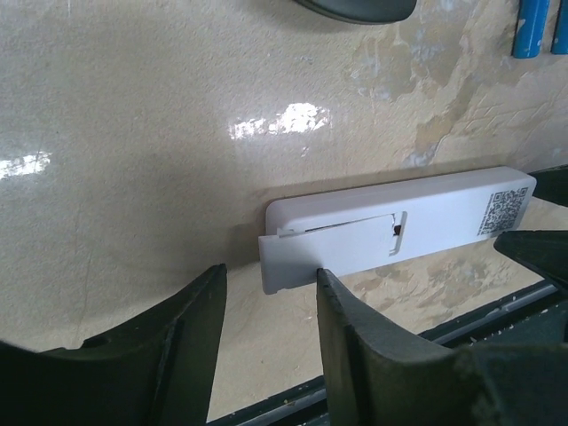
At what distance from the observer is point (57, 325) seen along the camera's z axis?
0.138 metres

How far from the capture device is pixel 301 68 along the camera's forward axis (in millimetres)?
129

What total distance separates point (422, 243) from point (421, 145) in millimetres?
48

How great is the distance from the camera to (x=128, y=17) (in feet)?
0.334

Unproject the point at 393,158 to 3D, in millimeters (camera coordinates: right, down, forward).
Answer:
(50, -28, 166)

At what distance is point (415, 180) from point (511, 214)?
2.54 inches

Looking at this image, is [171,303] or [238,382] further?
[238,382]

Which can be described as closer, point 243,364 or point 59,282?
point 59,282

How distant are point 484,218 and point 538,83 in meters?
0.077

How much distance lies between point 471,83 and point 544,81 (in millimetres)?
53

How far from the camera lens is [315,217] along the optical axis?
138 millimetres

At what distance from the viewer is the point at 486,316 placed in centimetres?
28.6

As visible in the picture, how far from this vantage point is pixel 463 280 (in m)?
0.242

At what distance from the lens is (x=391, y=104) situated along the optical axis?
0.497ft

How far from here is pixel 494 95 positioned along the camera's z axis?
17.3 centimetres

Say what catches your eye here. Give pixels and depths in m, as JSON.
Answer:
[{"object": "remote control", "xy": [426, 222], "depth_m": 0.164}]

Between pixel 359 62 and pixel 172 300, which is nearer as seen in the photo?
pixel 172 300

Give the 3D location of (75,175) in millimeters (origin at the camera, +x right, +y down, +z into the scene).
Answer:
(-72, -14, 116)
